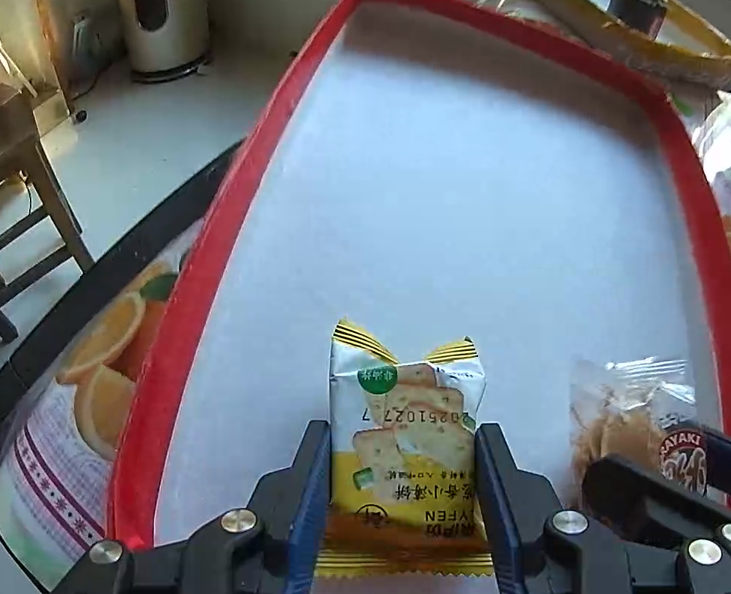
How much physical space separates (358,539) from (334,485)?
0.054 ft

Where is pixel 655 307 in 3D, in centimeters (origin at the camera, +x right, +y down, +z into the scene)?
(12.5, 0.3, 17.2)

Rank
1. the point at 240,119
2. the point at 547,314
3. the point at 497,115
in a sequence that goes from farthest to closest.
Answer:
the point at 240,119
the point at 497,115
the point at 547,314

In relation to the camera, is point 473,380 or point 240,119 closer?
point 473,380

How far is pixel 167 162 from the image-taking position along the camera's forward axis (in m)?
1.330

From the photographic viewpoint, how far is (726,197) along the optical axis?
240 millimetres

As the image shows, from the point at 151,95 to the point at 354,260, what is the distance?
5.925 feet

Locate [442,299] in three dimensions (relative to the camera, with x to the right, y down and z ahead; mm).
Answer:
(26, 1, 154)

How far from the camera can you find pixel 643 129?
0.725 ft

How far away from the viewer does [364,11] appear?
212 millimetres

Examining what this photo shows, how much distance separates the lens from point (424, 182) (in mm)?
174

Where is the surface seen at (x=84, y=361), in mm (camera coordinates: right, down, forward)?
(-100, 22, 141)

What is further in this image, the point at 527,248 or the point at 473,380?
the point at 527,248

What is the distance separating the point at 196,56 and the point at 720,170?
1905mm

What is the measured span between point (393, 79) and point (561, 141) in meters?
0.086

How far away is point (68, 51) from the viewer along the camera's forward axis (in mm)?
1396

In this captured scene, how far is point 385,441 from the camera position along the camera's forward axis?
0.113 meters

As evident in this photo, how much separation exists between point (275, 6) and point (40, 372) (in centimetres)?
181.8

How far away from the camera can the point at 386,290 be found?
0.494 ft

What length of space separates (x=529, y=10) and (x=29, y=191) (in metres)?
1.545

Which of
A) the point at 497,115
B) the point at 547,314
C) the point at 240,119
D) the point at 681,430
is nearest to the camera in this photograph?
the point at 681,430

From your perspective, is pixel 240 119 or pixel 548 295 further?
pixel 240 119

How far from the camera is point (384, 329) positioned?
144 mm
